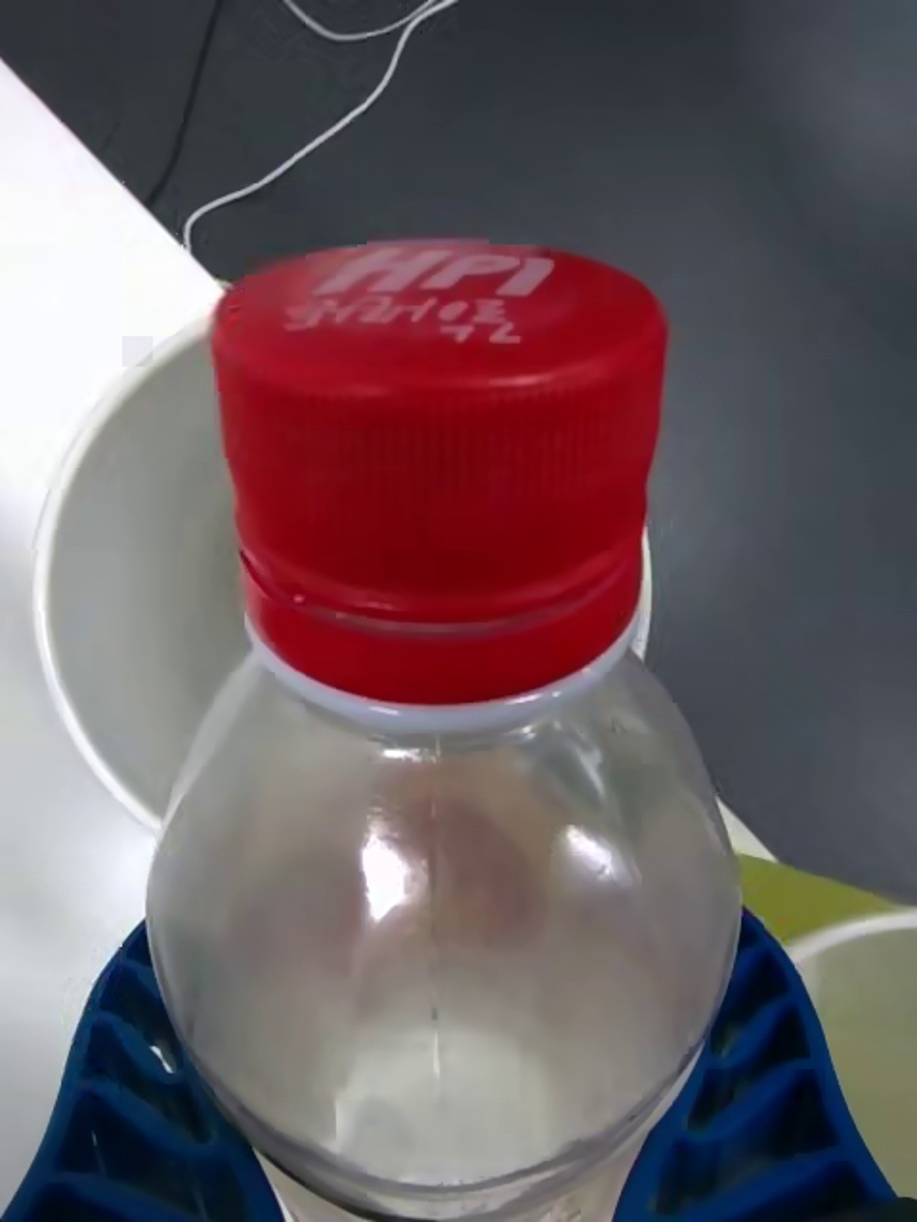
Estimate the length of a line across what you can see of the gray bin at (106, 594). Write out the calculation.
Real span ≈ 14.8 cm
Edge pixels: (116, 387), (157, 822)
Apparent span = √((157 - 116)² + (822 - 387)²) = 437 px
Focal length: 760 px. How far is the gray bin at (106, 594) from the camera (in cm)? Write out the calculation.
Distance = focal length × real span / apparent span = 760 × 14.8 / 437 = 25.7 cm
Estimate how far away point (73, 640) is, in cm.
26.1
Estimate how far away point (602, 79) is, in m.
1.32
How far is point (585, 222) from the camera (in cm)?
128.3
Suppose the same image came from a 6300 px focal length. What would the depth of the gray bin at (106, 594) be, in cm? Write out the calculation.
Distance = focal length × real span / apparent span = 6300 × 14.8 / 437 = 213.4 cm
